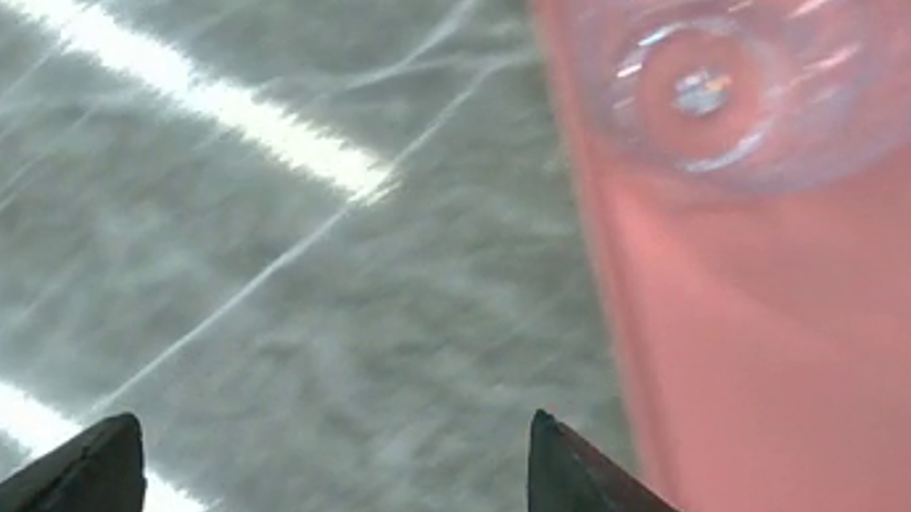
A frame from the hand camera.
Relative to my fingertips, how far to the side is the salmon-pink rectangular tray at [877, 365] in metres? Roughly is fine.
0.15 m right
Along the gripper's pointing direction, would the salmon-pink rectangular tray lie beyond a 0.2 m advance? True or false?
false
